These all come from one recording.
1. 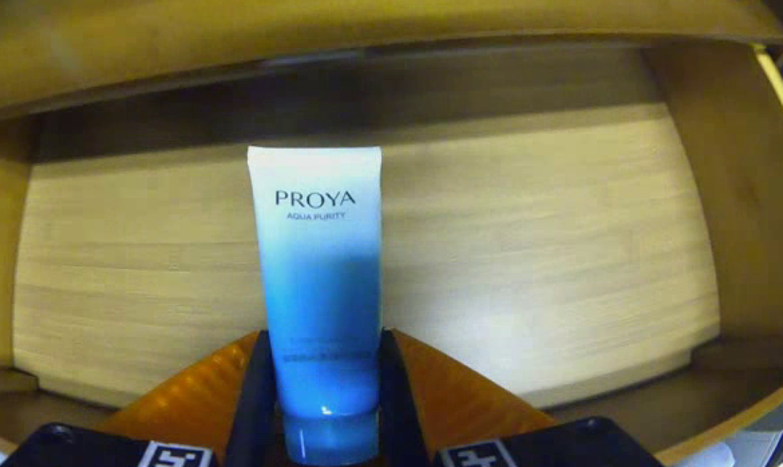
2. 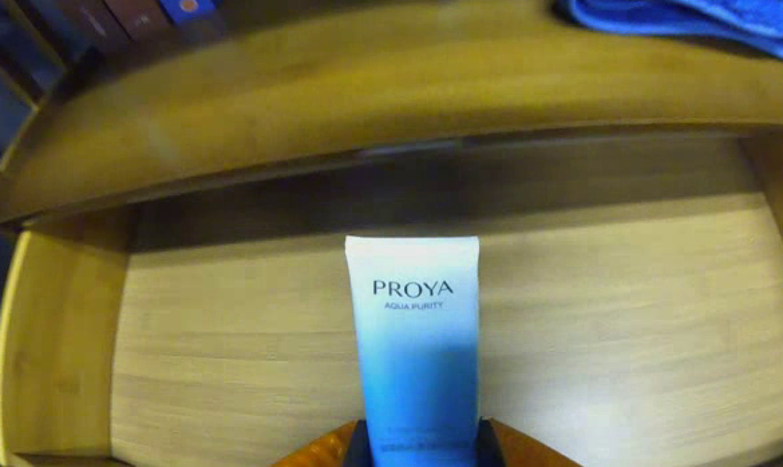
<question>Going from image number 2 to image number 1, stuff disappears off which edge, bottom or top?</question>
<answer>Top</answer>
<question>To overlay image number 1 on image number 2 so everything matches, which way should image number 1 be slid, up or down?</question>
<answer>Down</answer>
